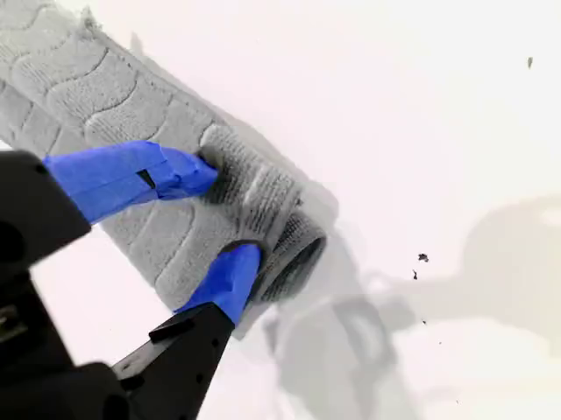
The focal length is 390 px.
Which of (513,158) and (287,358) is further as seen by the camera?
(287,358)

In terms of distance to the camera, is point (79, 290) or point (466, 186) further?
point (79, 290)

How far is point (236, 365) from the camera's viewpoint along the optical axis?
0.20 metres

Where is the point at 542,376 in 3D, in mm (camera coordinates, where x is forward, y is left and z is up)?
(138, -90, -59)

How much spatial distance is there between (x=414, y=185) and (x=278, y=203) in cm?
4.9

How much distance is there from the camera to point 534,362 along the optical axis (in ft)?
0.45

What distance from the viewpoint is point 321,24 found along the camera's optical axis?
0.455 ft

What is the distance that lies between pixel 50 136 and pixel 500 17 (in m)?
0.18

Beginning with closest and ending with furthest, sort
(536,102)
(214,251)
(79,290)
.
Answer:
1. (536,102)
2. (214,251)
3. (79,290)

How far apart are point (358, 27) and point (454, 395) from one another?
14.1cm

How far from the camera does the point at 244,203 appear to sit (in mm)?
153

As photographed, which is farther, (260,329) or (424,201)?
(260,329)

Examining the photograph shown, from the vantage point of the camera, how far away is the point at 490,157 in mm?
129

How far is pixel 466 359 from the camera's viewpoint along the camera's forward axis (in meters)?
0.15

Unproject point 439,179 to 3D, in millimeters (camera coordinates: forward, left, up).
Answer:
(137, -54, 10)

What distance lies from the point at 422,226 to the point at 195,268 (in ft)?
0.30

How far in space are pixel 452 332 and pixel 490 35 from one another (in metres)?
0.10

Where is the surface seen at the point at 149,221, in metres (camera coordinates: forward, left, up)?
(0.172, 0.058, -0.005)

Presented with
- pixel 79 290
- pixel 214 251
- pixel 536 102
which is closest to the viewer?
pixel 536 102

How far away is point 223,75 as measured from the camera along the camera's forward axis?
0.525ft

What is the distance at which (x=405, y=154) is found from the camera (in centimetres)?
14.0

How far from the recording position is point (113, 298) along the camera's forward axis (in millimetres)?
236

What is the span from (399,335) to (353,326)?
1.8 cm
